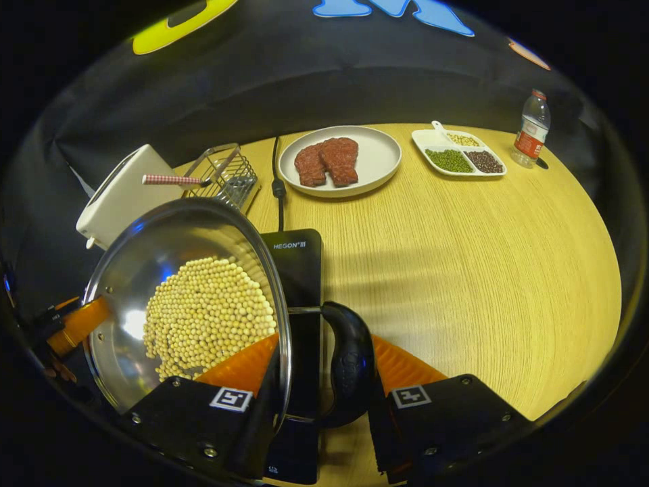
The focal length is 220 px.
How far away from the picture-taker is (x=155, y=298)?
192 mm

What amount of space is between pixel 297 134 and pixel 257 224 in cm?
29.5

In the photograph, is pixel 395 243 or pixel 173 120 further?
pixel 173 120

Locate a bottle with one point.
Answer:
(529, 132)

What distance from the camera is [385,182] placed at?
1.011 feet

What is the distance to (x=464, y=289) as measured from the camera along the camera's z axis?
19.6 centimetres

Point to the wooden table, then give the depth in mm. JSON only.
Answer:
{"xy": [477, 271], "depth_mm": 203}

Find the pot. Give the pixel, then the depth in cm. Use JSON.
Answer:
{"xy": [153, 251], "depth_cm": 19.1}

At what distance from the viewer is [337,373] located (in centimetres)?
8.8

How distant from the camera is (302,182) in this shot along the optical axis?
31.0cm

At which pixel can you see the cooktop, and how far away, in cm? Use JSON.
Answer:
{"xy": [299, 271], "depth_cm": 18.7}

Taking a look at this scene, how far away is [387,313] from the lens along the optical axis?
205 millimetres

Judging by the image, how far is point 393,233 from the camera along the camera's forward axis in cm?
25.8

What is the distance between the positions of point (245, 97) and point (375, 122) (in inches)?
11.70

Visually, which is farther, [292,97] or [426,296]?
[292,97]

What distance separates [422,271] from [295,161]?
0.913 ft

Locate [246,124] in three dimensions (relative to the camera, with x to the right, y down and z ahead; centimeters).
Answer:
(-17.6, -31.3, 40.8)

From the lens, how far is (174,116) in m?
0.333

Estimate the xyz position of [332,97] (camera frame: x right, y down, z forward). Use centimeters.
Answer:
(2.1, -35.2, 36.1)

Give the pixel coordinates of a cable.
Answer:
[277,182]

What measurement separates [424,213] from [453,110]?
0.367m

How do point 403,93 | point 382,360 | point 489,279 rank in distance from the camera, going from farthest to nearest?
1. point 403,93
2. point 489,279
3. point 382,360

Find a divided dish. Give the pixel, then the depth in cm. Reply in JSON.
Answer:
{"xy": [457, 153], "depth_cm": 29.9}
